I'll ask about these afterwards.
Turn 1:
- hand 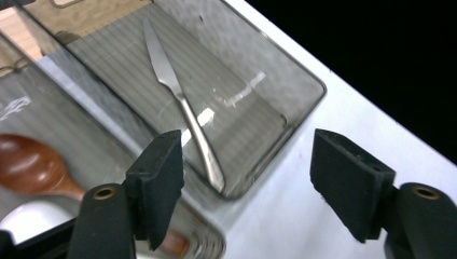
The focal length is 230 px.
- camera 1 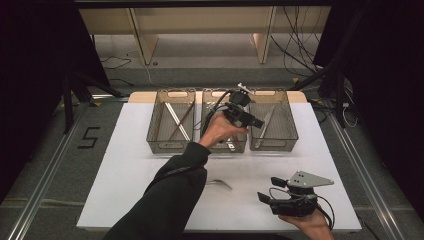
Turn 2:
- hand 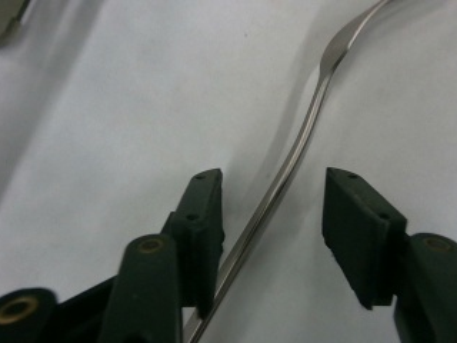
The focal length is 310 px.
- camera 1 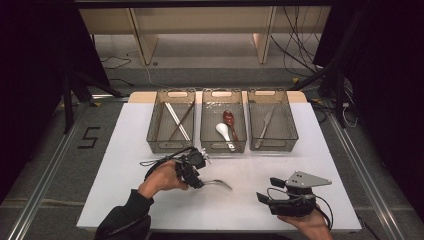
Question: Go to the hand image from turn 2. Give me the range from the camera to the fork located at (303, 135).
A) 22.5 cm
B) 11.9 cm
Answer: B

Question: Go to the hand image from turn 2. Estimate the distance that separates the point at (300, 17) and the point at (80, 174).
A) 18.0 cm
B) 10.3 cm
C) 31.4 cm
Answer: B

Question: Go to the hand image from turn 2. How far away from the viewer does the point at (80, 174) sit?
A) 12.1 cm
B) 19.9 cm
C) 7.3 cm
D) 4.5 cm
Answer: A

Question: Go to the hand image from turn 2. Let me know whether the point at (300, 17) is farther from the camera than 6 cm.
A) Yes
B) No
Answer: A

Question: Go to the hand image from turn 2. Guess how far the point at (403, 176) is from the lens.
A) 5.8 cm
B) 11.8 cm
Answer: B

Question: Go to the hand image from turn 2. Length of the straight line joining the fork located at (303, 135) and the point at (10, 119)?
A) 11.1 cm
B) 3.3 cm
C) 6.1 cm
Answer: A

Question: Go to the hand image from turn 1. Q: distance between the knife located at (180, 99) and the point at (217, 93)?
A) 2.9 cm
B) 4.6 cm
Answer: B

